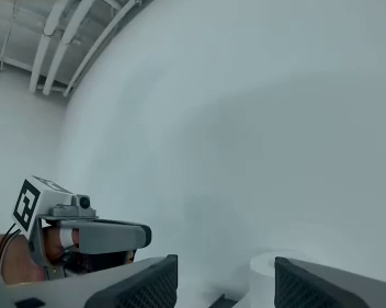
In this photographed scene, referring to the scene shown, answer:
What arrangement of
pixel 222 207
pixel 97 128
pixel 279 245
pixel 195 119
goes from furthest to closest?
pixel 97 128 > pixel 195 119 > pixel 222 207 > pixel 279 245

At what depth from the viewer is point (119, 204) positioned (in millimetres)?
513

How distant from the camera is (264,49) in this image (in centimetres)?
31.2

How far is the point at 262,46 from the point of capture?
0.32 m

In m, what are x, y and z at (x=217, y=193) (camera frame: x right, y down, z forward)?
(0.045, 0.074, 0.301)

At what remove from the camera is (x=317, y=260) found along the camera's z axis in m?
0.17

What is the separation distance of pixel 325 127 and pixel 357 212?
0.14 metres

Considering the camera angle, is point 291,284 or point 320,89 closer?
point 291,284

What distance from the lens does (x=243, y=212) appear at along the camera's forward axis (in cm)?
26.1

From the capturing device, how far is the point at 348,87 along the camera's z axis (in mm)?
195

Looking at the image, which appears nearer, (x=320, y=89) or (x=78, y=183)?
(x=320, y=89)

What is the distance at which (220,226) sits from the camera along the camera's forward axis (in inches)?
11.00

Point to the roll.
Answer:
[260, 294]

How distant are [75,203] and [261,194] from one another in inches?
11.37

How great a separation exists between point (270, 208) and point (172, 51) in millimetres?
568

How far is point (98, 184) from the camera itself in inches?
26.03

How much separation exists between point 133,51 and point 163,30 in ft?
0.74

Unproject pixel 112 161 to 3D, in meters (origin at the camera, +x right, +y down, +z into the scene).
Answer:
(-0.304, 0.024, 0.607)
